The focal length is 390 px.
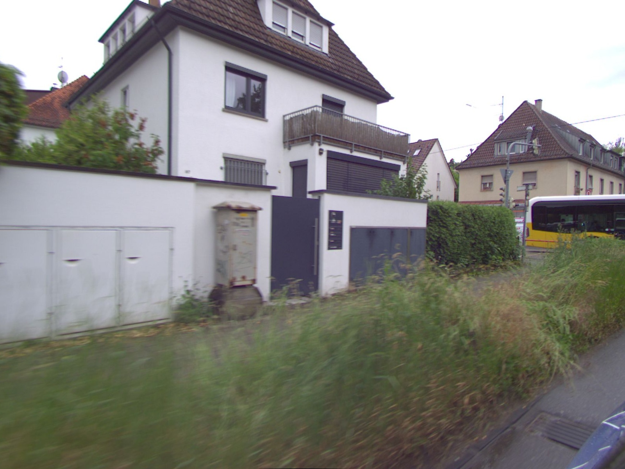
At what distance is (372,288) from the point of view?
8.15m

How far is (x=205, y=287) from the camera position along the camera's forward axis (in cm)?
568

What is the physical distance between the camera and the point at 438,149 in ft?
161

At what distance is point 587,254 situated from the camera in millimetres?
6596

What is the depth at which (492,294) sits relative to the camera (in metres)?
6.44

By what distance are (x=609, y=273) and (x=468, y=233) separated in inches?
206

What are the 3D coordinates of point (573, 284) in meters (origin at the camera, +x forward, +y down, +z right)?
(5.87, 0.72, 3.88)

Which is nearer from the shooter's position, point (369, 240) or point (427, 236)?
point (369, 240)

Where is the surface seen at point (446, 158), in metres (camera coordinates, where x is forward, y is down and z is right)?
(50.13, -9.39, 17.18)

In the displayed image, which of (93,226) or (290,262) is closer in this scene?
(93,226)

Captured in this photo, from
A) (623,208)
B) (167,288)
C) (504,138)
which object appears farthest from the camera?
(504,138)

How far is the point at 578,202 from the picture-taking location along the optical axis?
22.9m

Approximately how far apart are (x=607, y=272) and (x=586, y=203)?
19.6 metres

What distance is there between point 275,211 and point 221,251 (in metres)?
1.30

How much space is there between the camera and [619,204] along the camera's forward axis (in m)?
21.9

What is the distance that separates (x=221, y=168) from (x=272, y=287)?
7.06 meters

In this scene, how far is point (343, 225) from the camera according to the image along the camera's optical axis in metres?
7.52

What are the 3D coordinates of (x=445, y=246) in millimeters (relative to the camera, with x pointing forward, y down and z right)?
(10432, 314, 3525)

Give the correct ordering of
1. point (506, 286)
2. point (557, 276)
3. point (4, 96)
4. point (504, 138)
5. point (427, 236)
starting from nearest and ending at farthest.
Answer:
1. point (4, 96)
2. point (557, 276)
3. point (506, 286)
4. point (427, 236)
5. point (504, 138)

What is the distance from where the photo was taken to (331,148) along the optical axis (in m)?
13.6

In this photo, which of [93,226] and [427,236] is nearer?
[93,226]

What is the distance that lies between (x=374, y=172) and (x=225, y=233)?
10.7m

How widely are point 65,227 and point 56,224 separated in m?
0.10
